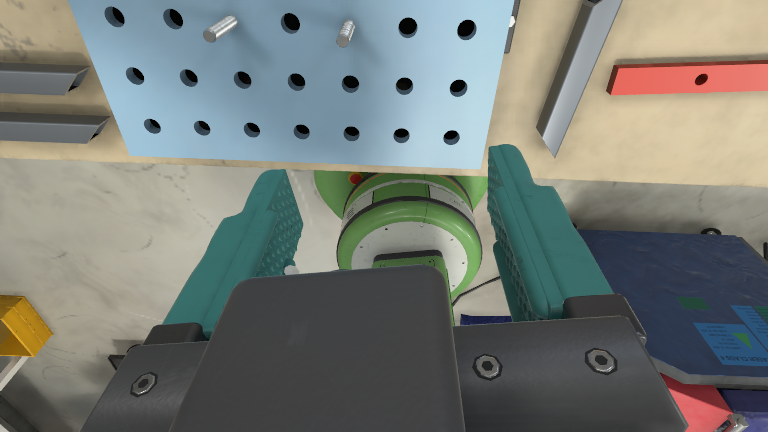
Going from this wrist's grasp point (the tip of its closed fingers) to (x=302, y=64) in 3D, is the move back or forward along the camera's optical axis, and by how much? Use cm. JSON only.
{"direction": "forward", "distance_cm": 20.3}

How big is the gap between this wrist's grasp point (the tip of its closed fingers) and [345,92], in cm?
24.5

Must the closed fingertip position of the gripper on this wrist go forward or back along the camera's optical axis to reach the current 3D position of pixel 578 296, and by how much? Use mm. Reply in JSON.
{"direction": "back", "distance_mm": 73}

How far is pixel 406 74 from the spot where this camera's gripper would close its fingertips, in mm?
238

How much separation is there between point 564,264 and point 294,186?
4.902 ft

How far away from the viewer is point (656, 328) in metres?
1.145

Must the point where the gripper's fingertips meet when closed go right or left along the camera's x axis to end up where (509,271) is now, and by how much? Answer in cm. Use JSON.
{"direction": "right", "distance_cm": 3.7}

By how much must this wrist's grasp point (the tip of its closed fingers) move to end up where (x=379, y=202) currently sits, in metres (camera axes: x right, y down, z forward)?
(-0.013, -0.023, 0.843)

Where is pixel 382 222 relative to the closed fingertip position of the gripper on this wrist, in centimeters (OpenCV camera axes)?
(-0.6, 2.7, 83.2)

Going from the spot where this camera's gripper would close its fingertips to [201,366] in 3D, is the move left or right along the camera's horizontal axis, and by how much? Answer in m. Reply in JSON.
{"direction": "left", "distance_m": 0.024}

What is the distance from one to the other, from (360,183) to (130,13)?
2.721 ft

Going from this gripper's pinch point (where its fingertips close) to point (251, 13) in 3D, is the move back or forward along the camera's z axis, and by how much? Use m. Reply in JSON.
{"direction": "forward", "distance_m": 0.179}

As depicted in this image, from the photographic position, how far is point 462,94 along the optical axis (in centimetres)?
37.6

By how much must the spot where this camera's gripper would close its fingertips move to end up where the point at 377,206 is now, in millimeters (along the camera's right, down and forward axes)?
(-18, -13, 839)

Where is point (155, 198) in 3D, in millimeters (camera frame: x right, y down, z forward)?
(-903, -69, 1584)

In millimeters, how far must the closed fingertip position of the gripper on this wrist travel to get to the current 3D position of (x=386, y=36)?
236

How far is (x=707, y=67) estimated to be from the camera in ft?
1.278

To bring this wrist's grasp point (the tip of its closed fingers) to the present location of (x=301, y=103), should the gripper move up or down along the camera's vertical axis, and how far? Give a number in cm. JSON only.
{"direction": "up", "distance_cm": 9.7}

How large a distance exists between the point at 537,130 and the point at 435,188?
598mm

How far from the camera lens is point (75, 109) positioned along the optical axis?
1.466 ft
